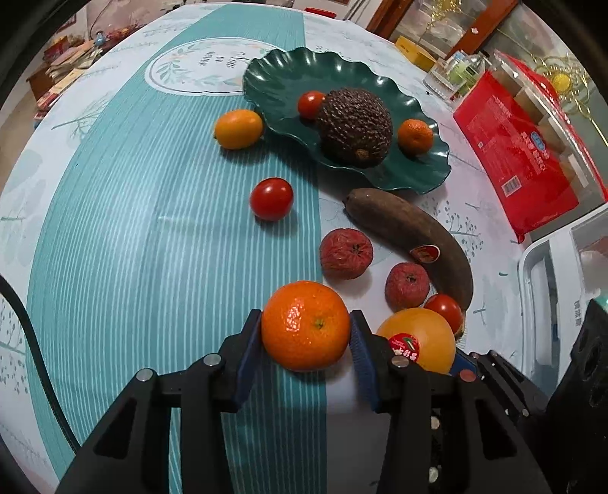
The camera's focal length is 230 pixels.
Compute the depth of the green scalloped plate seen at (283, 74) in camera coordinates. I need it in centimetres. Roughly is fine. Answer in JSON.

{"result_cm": 20}

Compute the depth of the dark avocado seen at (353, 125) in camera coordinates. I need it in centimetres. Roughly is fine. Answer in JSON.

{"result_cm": 14}

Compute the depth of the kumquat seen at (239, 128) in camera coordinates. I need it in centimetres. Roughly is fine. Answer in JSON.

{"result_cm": 14}

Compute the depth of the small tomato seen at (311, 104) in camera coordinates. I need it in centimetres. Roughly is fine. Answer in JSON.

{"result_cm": 17}

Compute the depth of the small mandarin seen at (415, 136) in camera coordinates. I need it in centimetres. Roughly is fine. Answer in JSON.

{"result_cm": 20}

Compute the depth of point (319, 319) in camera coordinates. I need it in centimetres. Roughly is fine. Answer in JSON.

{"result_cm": 10}

